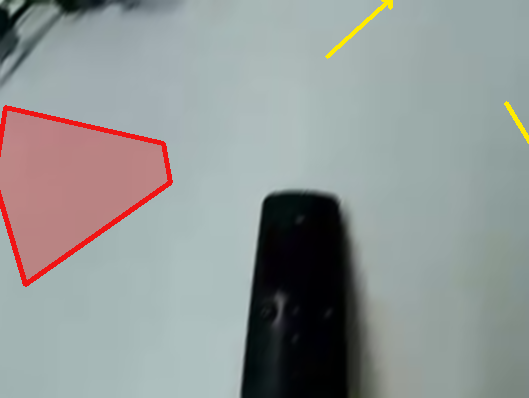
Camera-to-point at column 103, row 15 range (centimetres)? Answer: 39
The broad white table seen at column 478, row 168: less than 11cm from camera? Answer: no
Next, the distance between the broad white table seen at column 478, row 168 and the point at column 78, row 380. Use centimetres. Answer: 25
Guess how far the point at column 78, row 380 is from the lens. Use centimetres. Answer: 18
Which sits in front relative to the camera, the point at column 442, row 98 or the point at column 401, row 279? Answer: point at column 401, row 279
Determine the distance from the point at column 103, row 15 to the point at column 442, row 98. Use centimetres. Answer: 37
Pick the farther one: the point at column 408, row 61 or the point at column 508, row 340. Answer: point at column 408, row 61
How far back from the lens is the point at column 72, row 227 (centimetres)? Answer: 23
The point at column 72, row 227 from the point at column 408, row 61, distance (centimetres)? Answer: 25
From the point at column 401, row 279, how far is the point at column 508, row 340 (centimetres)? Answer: 6
